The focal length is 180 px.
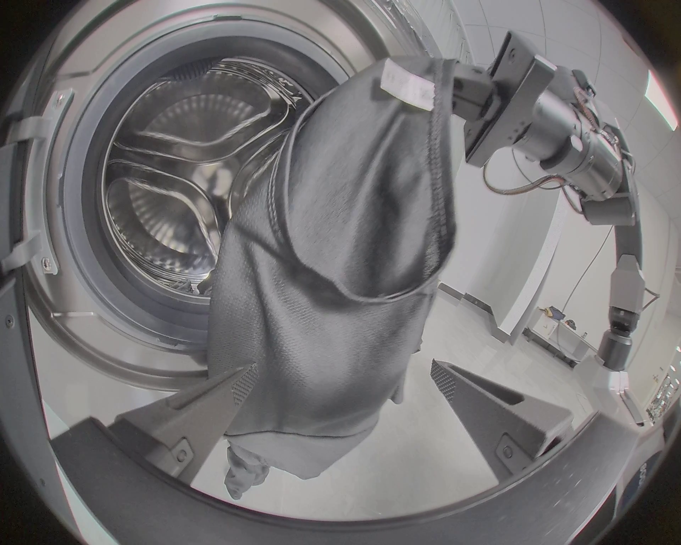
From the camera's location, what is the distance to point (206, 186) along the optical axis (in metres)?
0.316

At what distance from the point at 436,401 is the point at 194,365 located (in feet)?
2.559

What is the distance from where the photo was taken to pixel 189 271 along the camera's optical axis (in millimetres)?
383

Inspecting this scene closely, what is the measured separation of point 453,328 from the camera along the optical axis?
1.251 metres

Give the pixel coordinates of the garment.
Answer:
(333, 284)

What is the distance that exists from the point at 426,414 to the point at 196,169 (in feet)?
3.117

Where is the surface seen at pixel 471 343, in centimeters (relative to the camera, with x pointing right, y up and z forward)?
(95.4, -51.7, 110.6)

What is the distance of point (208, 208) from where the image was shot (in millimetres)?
336

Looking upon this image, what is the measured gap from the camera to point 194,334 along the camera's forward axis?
16.1 centimetres

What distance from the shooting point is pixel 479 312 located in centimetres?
191.8

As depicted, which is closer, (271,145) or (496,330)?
(271,145)

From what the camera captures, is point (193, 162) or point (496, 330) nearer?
point (193, 162)

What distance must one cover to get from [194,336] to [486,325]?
2.214 m

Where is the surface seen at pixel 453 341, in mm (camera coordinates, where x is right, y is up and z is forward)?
(745, -461, 1053)

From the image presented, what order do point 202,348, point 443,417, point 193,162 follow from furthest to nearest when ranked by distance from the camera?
point 443,417 > point 193,162 > point 202,348

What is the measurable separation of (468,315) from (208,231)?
2.161 m

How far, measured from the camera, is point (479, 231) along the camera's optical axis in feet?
6.263

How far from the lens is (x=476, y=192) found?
73.27 inches
